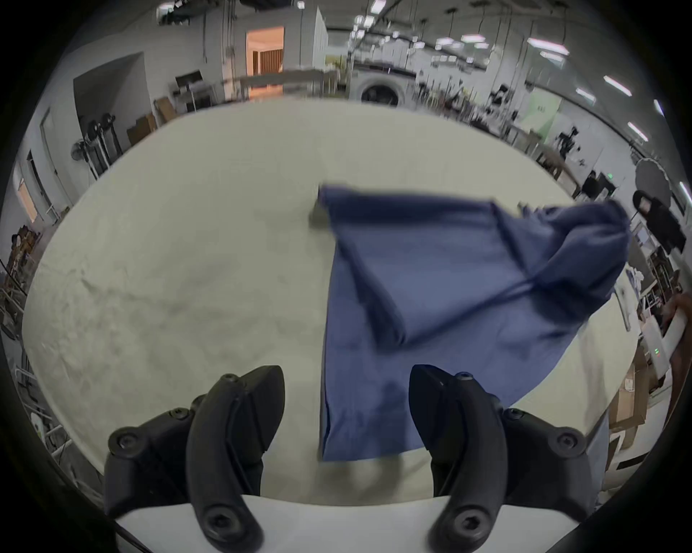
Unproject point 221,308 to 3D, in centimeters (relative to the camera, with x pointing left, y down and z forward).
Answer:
(9.7, 2.4, 13.8)

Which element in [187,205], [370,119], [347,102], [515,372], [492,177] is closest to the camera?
[515,372]

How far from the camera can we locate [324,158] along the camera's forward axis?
0.897ft

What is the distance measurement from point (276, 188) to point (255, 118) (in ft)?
1.436

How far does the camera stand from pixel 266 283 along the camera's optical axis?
0.153 meters

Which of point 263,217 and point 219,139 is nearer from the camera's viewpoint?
point 263,217

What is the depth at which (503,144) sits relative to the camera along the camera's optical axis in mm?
715

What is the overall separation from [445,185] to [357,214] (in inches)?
6.76

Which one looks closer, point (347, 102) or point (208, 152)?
point (208, 152)

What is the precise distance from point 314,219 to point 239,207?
0.289 feet

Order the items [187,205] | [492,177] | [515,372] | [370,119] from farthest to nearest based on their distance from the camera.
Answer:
[370,119], [492,177], [187,205], [515,372]

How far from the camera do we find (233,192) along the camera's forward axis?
0.212 metres

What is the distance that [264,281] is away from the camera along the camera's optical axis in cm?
15.4

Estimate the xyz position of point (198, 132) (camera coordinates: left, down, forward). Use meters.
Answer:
(0.421, -0.410, 0.378)

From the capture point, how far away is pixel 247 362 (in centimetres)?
12.6

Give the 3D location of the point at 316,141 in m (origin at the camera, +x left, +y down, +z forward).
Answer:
(0.054, -0.247, 0.316)

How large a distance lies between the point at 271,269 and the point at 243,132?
412 mm

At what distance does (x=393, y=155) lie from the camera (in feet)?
1.005

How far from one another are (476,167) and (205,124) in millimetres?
787

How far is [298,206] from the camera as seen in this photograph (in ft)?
0.668

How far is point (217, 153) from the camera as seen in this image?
0.278m

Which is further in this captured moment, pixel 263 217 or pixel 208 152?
pixel 208 152

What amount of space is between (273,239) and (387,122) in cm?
52.3
